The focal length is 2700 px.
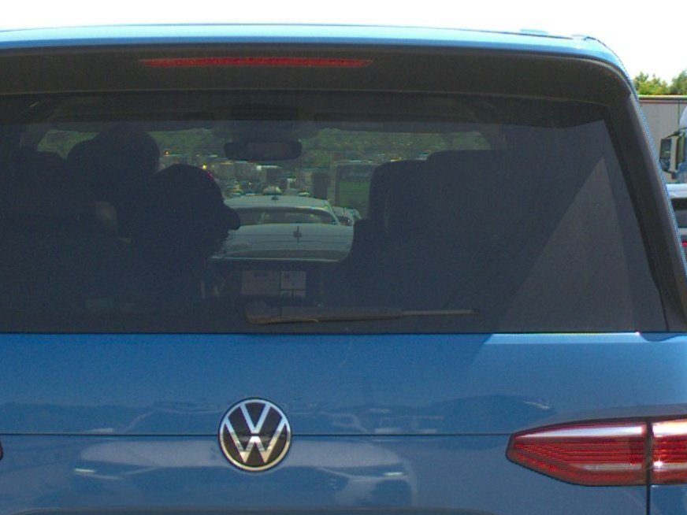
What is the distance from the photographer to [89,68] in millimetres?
4806

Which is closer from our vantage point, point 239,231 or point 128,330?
point 128,330

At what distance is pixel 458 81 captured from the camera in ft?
15.9

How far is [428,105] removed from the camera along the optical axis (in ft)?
16.2

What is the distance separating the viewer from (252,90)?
192 inches

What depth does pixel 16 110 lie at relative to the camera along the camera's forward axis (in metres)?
4.94

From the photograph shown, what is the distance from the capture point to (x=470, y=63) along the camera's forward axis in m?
4.84

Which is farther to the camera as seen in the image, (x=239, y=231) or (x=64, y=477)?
(x=239, y=231)

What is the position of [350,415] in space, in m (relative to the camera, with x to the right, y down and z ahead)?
(0.01, 0.28, 4.84)

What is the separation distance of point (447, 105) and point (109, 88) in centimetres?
62

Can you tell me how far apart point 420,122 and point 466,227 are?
0.23 metres

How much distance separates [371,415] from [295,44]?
0.92 m

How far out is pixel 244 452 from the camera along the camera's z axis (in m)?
4.81

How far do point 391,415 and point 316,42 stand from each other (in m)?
0.87

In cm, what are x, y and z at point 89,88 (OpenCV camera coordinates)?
(-46, -30, 486)

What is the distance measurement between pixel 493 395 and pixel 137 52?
3.02 ft

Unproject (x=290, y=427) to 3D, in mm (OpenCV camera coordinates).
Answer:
(-94, 300, 4811)

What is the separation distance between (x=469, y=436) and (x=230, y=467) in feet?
1.41

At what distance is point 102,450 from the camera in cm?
480

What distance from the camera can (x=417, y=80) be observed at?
4833 mm

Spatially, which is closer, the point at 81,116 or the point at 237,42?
the point at 81,116
